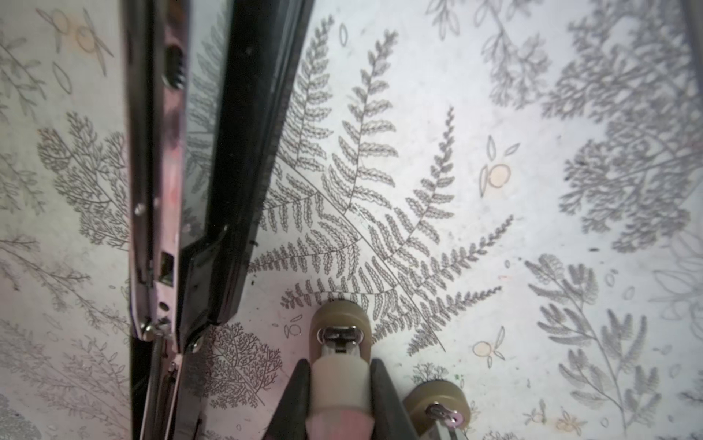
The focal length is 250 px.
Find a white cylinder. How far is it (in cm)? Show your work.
Position in the image: (340, 378)
Edges: (311, 383), (369, 383)
Span in the image = 369 - 311 = 58 px
True span ≈ 1.9 cm
Depth = focal length · true span / span in the image = 250 · 1.9 / 58 = 8.2 cm
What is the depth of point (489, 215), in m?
0.09
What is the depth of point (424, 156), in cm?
8.7
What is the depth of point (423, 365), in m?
0.12
